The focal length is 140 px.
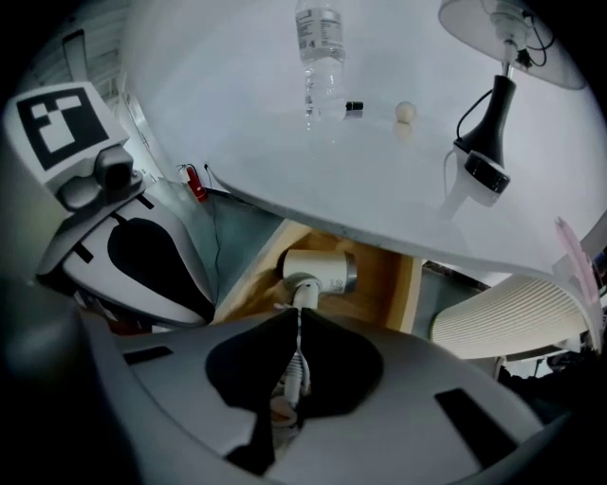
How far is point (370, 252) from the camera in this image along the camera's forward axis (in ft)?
0.989

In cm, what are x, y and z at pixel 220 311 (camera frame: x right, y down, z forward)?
(-11.1, 9.7, 16.7)

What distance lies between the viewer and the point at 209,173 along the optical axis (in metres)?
1.287

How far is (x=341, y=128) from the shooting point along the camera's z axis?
155mm

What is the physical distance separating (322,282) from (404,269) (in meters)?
0.133

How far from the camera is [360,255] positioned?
302 mm

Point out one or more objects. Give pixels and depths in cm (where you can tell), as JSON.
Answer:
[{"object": "white ribbed chair", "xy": [513, 322]}, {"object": "open wooden drawer", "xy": [399, 275], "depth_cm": 20.9}, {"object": "white hair dryer", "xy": [318, 270], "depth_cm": 21.8}]

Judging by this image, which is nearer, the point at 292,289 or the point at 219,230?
the point at 292,289

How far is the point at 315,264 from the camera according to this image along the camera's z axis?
0.222 m

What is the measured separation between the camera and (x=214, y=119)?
0.732m

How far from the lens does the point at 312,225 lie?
66 mm

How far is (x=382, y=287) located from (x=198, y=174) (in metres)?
2.011

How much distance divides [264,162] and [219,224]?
1.442 metres

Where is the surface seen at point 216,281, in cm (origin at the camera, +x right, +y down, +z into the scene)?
(-64.3, 31.8, 96.2)

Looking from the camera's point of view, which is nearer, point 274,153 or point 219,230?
point 274,153

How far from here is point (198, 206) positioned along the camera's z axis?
5.062 ft

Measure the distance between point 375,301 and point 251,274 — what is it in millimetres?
224

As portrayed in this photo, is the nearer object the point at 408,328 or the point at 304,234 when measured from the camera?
the point at 408,328
